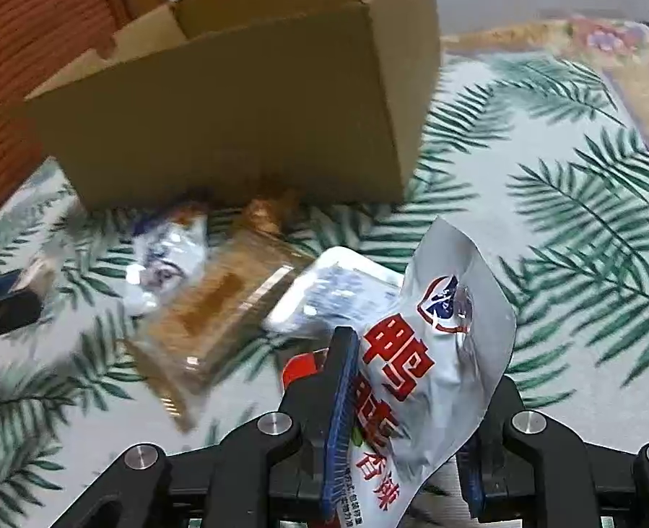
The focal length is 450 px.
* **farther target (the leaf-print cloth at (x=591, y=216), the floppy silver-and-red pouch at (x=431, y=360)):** the leaf-print cloth
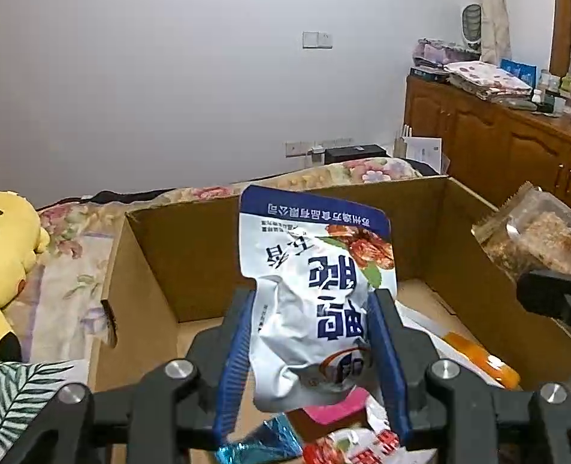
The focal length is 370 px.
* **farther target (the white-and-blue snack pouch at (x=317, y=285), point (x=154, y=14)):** point (x=154, y=14)
